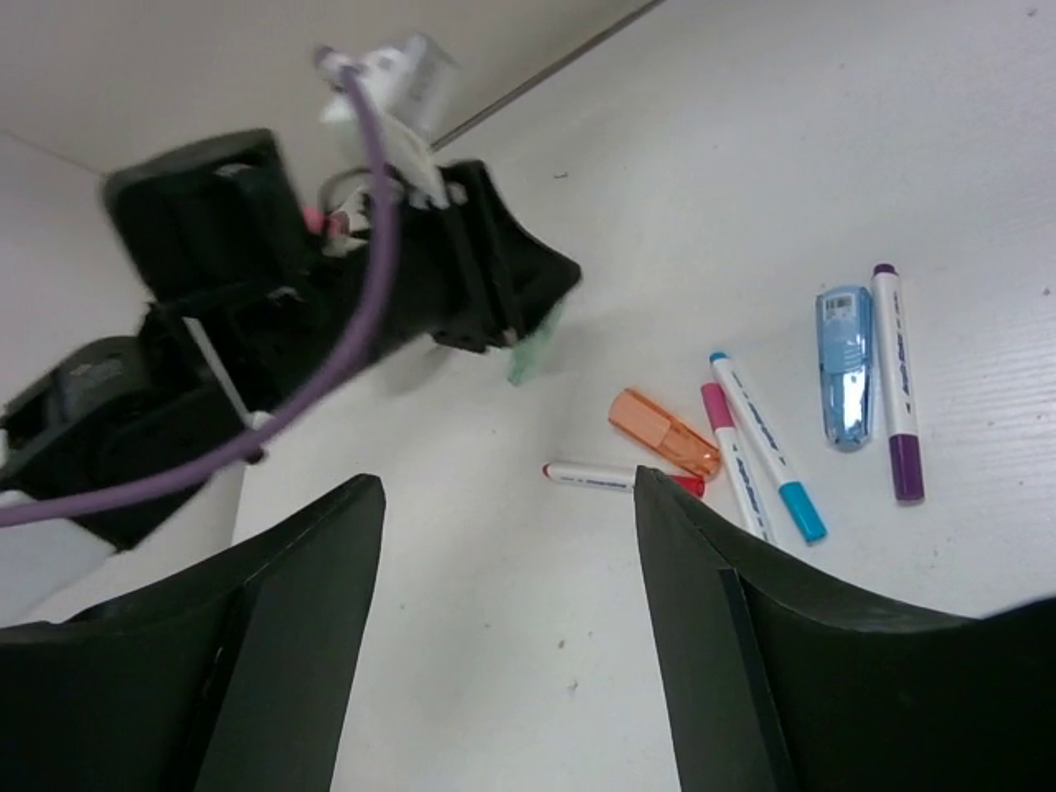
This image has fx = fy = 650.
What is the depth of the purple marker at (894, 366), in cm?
33.6
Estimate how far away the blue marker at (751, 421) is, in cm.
37.3
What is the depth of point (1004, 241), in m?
0.309
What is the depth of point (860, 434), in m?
0.325
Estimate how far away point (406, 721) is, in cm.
50.2
